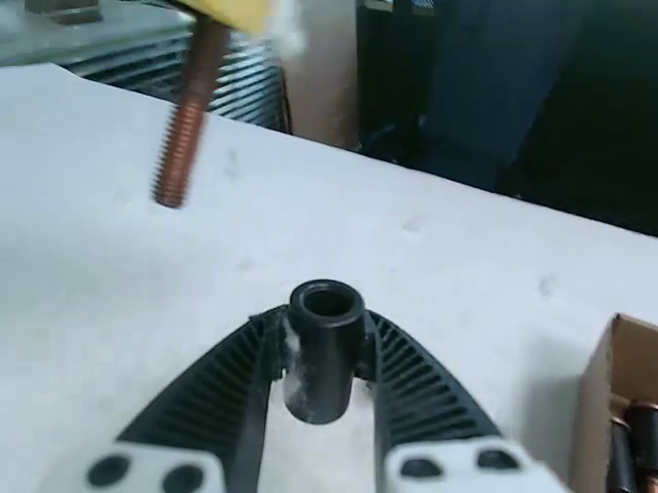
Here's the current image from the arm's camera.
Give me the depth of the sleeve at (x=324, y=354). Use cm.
11.7cm from the camera.
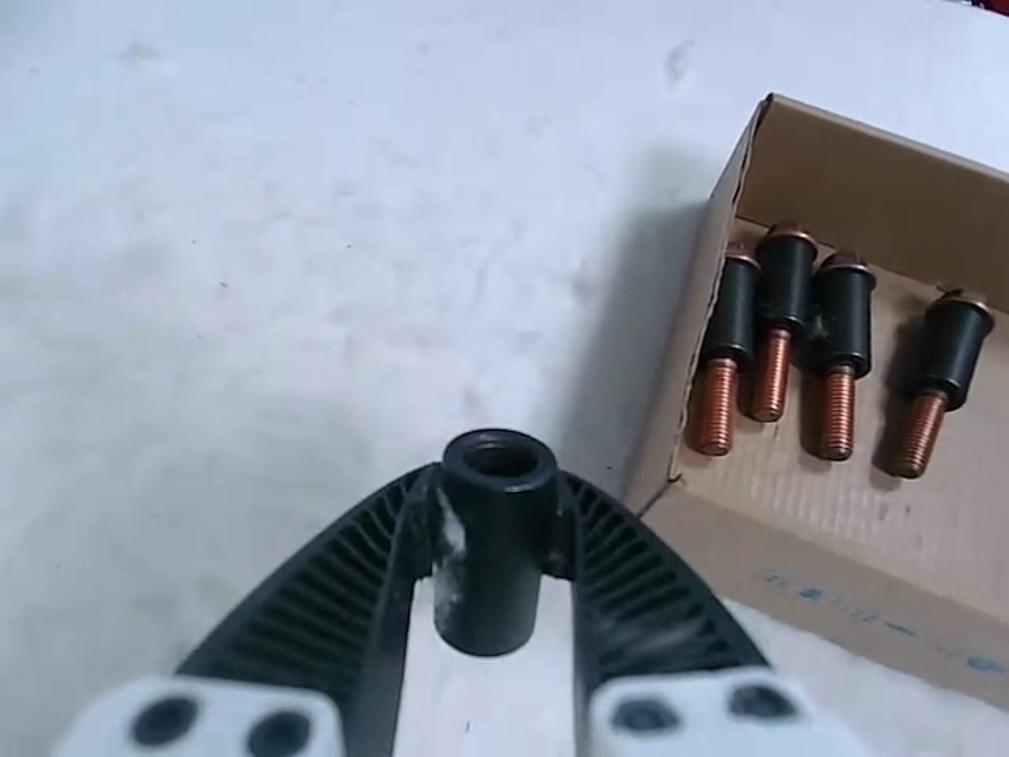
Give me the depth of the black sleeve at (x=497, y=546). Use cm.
11.7cm from the camera.
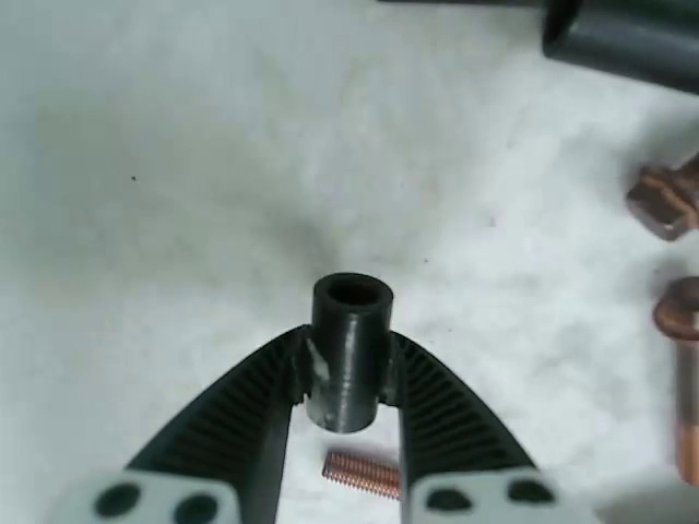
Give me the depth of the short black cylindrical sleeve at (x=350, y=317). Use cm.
10.2cm from the camera.
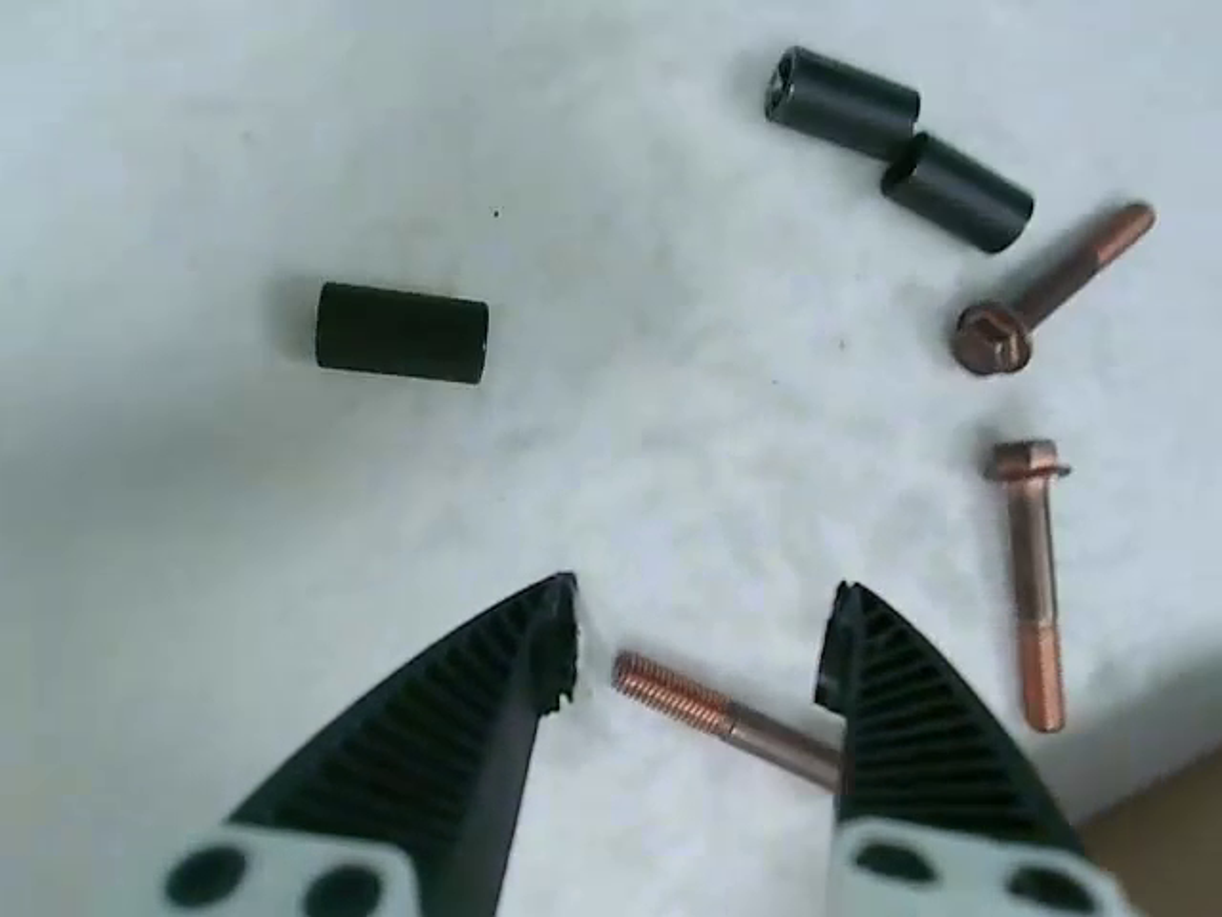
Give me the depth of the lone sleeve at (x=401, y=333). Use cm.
17.1cm from the camera.
